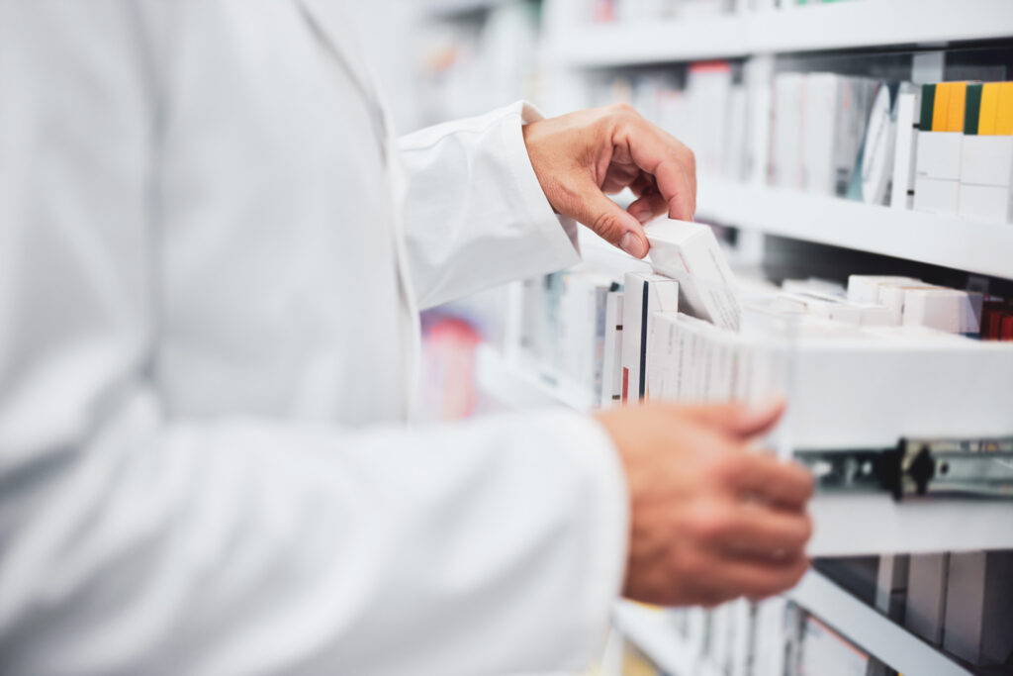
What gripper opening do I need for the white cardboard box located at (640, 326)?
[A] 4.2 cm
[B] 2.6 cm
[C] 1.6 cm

[A] 4.2 cm

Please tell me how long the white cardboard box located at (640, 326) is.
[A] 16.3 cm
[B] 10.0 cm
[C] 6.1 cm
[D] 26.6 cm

[B] 10.0 cm

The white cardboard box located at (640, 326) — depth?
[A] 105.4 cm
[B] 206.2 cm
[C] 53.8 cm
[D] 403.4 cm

[A] 105.4 cm

